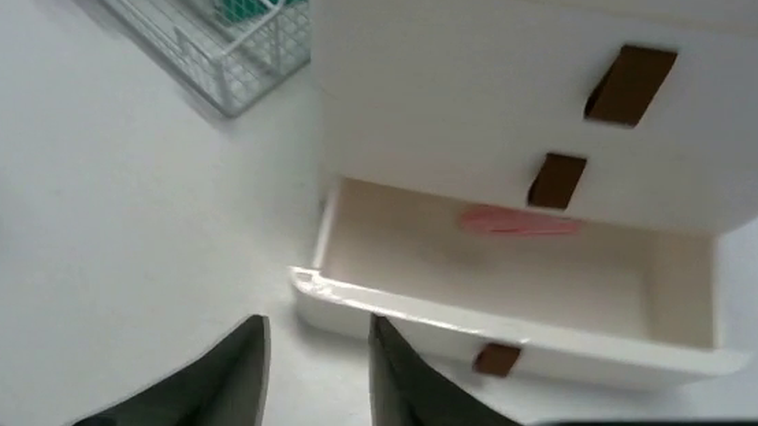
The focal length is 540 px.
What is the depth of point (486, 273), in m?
0.392
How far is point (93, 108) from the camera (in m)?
0.436
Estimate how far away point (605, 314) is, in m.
0.383
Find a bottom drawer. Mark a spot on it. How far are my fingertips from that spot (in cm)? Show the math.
Where the fingertips would meet: pixel (318, 329), depth ~ 14.9 cm
Bottom drawer: pixel (606, 303), depth ~ 38.5 cm
Forward = object depth - fingertip depth = 38.5 - 14.9 = 23.6 cm
Right of the fingertips ~ 19.8 cm
Down from the fingertips ~ 0.8 cm
Straight-line distance = sqrt(forward**2 + right**2 + down**2) = sqrt(23.6**2 + 19.8**2 + 0.8**2) = 30.8 cm
